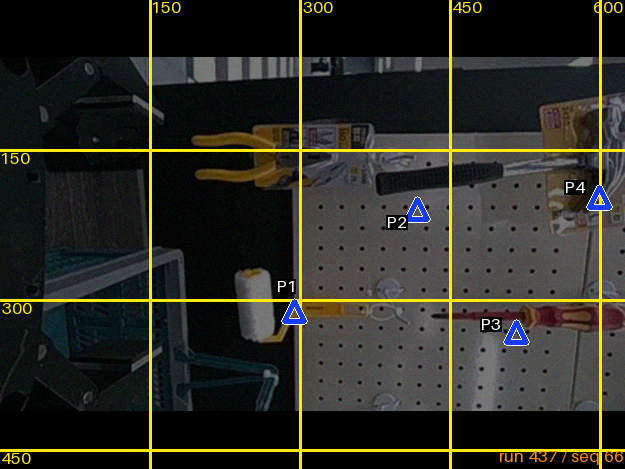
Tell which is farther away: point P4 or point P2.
point P2

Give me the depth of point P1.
39.0cm

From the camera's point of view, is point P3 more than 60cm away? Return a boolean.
false

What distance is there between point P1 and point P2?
21.4cm

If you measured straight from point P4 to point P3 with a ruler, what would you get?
21.8cm

